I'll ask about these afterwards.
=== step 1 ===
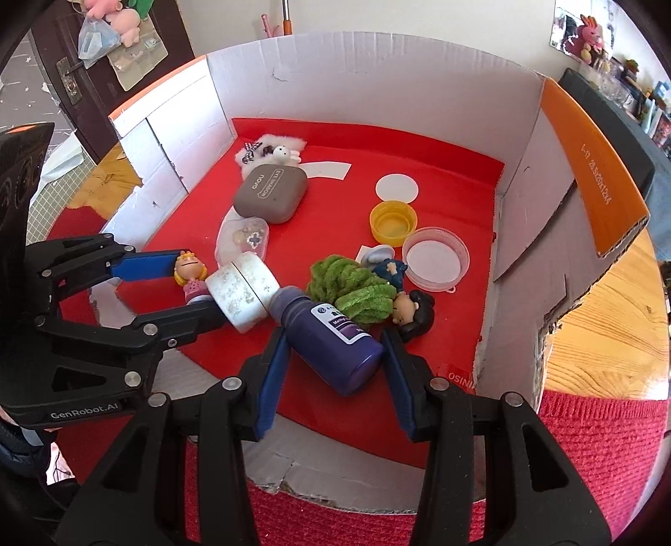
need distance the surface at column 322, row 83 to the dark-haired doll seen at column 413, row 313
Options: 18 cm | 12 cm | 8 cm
18 cm
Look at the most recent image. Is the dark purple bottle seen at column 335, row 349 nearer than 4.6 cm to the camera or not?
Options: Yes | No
No
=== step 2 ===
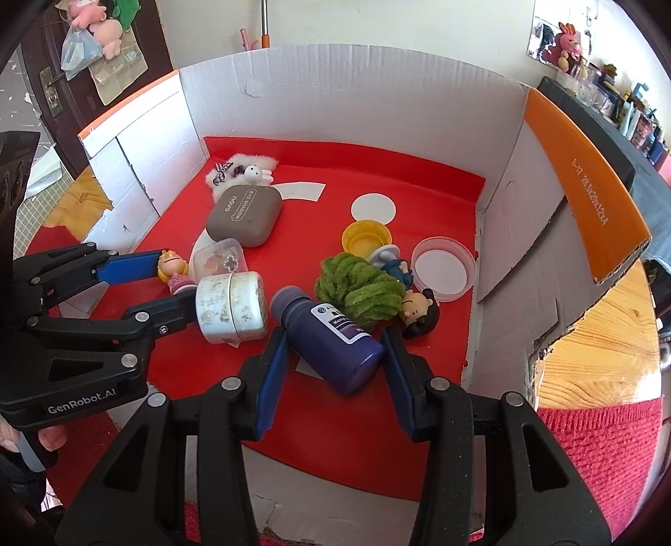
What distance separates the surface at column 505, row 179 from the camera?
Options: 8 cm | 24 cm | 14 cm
14 cm
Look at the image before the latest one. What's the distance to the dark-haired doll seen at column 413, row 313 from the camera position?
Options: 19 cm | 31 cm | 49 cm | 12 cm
12 cm
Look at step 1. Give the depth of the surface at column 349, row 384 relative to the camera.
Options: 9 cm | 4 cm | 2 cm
9 cm
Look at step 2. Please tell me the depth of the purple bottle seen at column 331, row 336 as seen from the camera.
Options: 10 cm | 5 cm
10 cm
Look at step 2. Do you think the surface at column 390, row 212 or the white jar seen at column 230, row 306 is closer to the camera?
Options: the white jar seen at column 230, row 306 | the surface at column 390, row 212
the white jar seen at column 230, row 306
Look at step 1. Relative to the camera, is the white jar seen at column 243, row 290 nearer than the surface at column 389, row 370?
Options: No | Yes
No
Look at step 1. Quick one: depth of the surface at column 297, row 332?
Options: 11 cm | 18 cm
11 cm
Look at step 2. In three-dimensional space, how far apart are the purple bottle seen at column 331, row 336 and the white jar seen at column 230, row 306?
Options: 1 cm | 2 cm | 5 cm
5 cm
